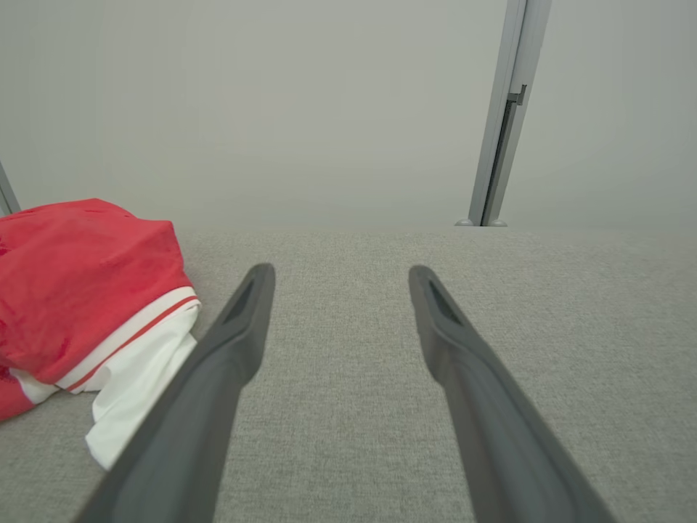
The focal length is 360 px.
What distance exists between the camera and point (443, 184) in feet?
2.313

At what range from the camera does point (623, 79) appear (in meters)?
0.585

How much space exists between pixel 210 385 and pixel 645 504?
0.223m

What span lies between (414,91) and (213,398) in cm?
65.4

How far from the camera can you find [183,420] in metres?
0.063

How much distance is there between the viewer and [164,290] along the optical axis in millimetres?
253

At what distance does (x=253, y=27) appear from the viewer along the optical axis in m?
0.576

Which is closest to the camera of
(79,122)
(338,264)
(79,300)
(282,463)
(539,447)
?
(539,447)

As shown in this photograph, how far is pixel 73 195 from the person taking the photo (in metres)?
0.754

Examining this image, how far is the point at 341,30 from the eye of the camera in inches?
22.55

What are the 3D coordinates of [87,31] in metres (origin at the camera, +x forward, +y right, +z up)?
(0.586, -0.452, 0.398)

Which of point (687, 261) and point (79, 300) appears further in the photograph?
point (687, 261)

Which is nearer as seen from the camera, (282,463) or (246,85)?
(282,463)

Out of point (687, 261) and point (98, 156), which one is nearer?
point (687, 261)

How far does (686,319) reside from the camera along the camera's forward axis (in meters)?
0.274

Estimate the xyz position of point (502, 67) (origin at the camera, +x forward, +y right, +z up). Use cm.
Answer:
(59.1, 26.5, 33.4)

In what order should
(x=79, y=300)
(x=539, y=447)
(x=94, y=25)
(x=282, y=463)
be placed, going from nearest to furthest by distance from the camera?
(x=539, y=447) → (x=282, y=463) → (x=79, y=300) → (x=94, y=25)

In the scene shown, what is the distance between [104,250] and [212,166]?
0.500 metres

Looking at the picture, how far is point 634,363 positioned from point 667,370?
2.1 centimetres

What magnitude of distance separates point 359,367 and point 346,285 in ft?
0.311

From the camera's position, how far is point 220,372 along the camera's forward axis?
0.073 meters

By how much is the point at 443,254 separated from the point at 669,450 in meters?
0.225

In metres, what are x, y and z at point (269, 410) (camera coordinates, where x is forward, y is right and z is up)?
(0.216, -0.047, -0.090)
